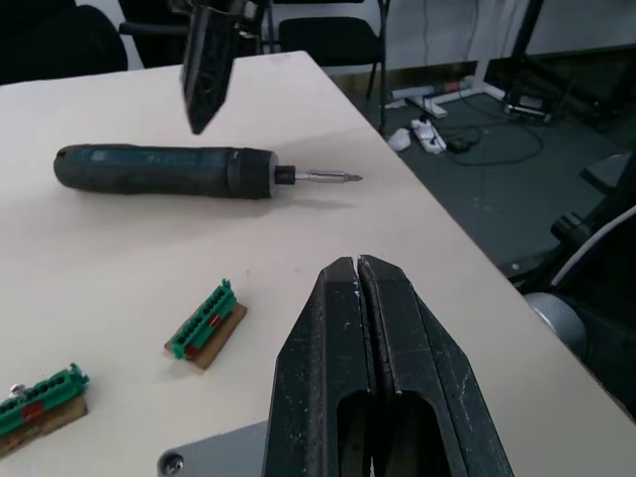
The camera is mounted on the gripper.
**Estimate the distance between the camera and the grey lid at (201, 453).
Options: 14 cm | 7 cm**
14 cm

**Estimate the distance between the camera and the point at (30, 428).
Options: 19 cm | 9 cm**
19 cm

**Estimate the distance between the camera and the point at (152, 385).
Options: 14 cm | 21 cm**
21 cm

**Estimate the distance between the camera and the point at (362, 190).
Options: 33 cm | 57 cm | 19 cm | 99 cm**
33 cm

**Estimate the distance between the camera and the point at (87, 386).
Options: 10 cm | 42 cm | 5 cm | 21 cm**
21 cm

